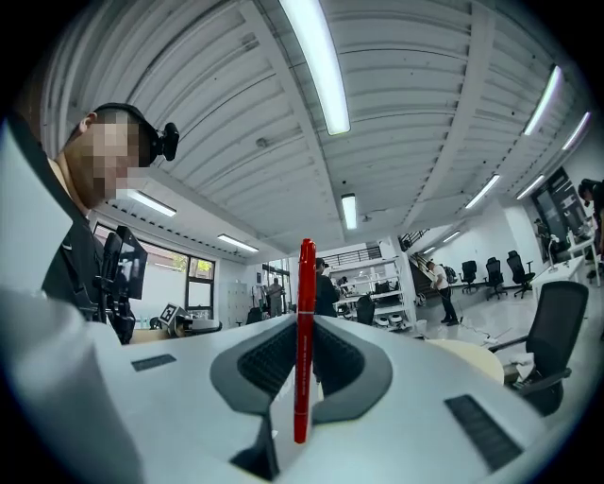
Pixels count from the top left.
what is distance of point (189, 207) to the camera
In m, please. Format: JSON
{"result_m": 2.086}
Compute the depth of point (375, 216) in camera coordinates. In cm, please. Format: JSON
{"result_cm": 318.3}
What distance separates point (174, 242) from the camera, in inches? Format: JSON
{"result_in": 114.5}
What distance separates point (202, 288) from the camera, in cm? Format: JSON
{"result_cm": 366.3}
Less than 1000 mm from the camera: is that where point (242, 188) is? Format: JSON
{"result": false}
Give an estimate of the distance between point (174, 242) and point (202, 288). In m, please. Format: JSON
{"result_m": 1.602}
